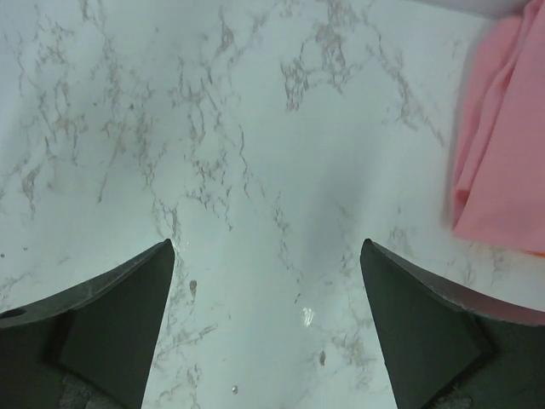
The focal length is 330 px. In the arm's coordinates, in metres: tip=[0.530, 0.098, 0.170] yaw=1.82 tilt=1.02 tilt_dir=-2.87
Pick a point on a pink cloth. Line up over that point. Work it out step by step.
Pink cloth: at (498, 189)
Where the gripper would land: (274, 255)
Gap right in the image ≈ 0.183 m
Gap up in the image ≈ 0.050 m
Image right, in the arm's axes = (cos(yaw), sin(yaw)) = (cos(1.82), sin(1.82)) = (-0.247, 0.969)
Image up, in the arm's axes = (-sin(yaw), cos(yaw)) = (-0.969, -0.247)
Move = gap right * image right + gap up * image up = 0.183 * (-0.247, 0.969) + 0.050 * (-0.969, -0.247) = (-0.094, 0.165) m
New position = tip + move = (0.530, 0.098) + (-0.094, 0.165) = (0.436, 0.263) m
Length of the move = sqrt((-0.094)^2 + 0.165^2) = 0.190 m
Lined up before moving (within 0.02 m)? 0.190 >= 0.02, so no
